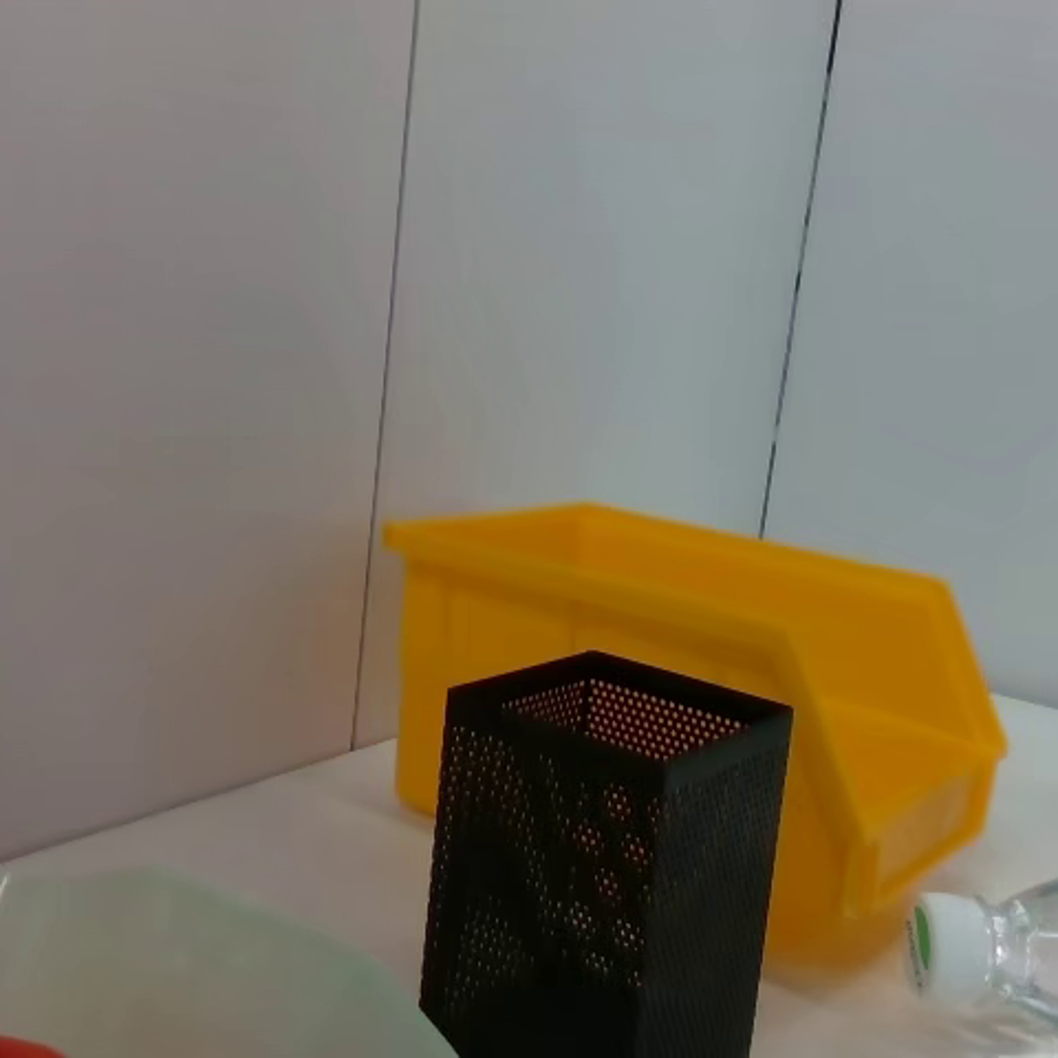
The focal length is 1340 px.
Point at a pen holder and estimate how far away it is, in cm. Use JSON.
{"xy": [607, 882], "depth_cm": 33.3}
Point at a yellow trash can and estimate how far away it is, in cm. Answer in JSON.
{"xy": [752, 640], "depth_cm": 43.4}
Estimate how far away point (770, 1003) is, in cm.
43.1
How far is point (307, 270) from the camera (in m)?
0.53
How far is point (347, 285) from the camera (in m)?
0.55
